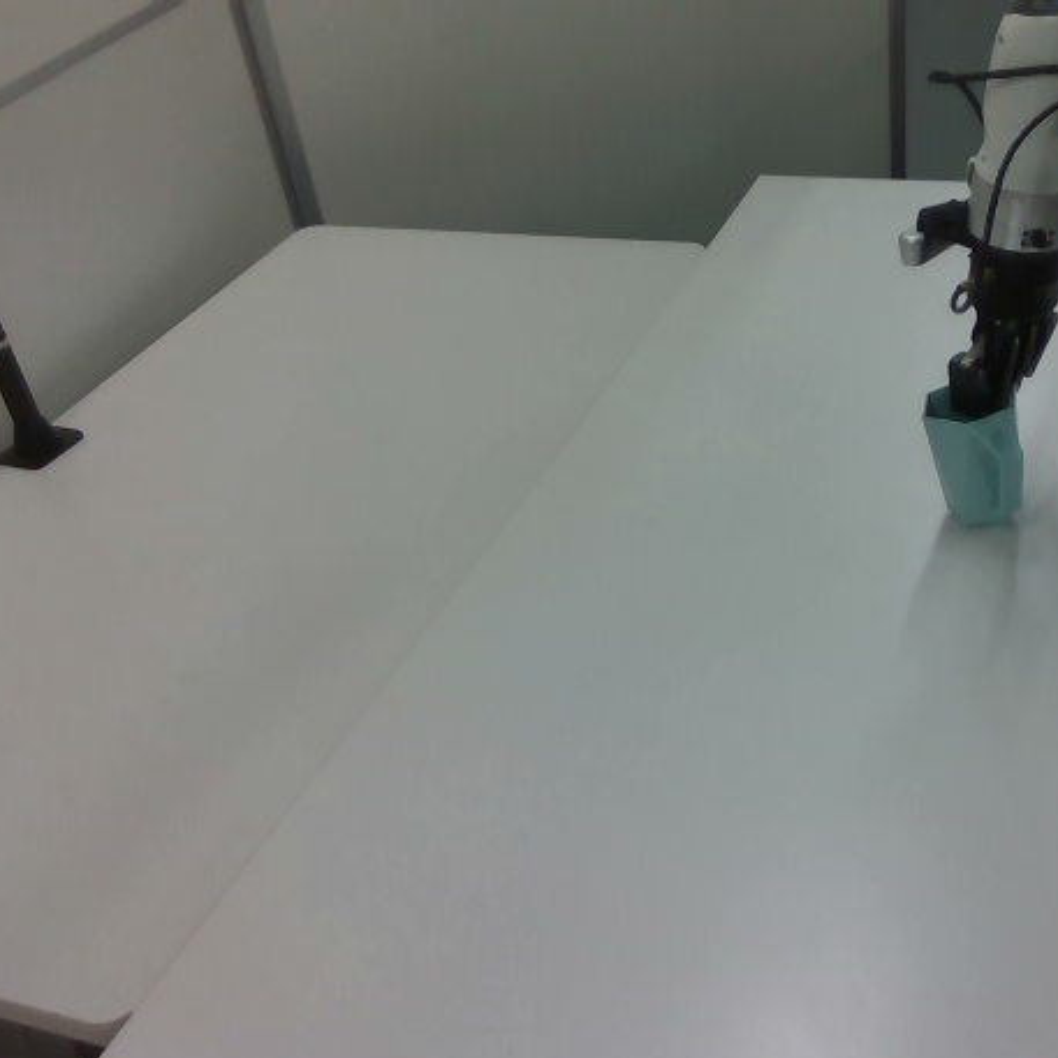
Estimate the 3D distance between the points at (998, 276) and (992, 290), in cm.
1.4
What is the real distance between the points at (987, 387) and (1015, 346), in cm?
4.0
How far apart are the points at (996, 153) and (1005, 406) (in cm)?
24.2
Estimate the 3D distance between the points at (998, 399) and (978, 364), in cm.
7.9
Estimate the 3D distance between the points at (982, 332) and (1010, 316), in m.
0.025
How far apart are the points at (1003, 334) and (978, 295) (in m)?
0.039
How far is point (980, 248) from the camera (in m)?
1.108
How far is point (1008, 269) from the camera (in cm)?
109.5
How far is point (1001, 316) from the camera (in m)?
1.125
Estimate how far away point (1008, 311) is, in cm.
111.7
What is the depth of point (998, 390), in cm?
118.3
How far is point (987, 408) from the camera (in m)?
1.202
